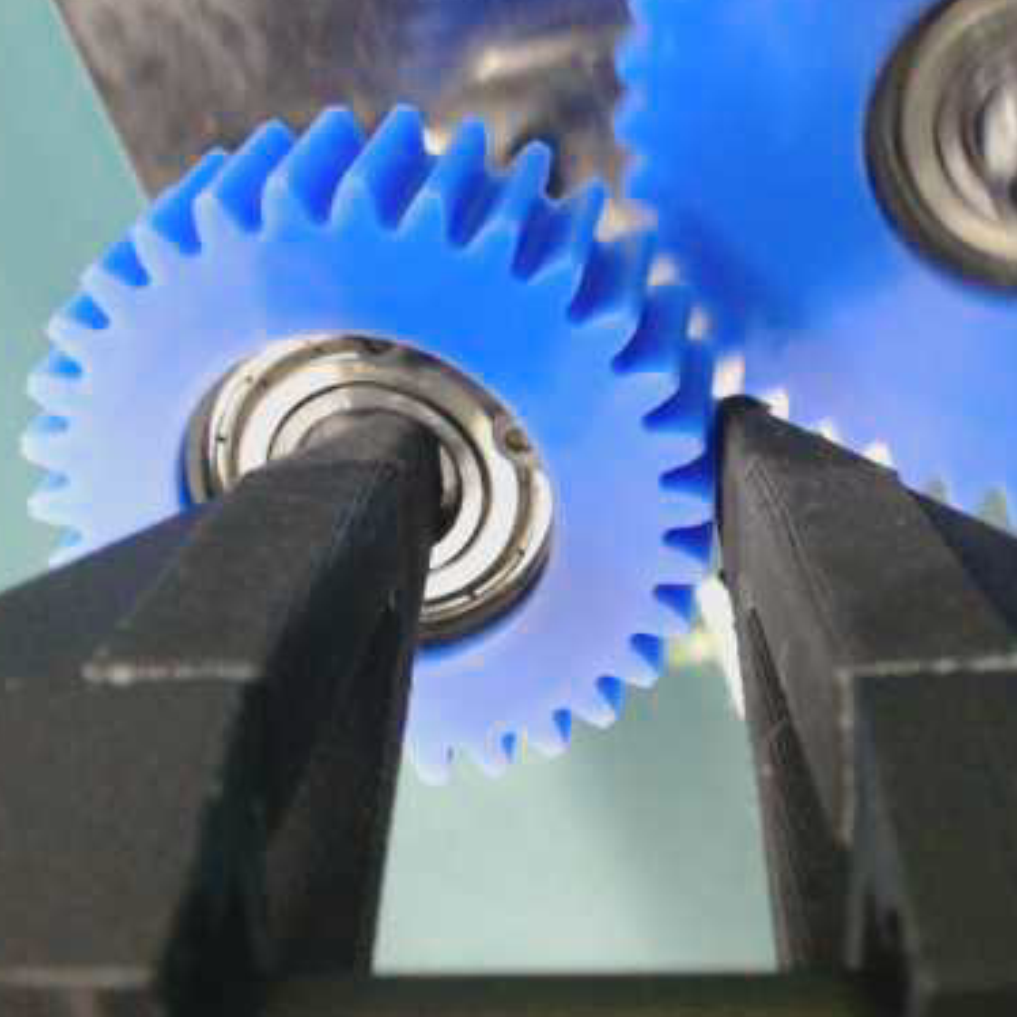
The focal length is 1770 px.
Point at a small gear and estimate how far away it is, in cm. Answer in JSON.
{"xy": [322, 276], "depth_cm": 16.3}
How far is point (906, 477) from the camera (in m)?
0.192
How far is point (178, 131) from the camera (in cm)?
24.8
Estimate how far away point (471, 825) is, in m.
0.306
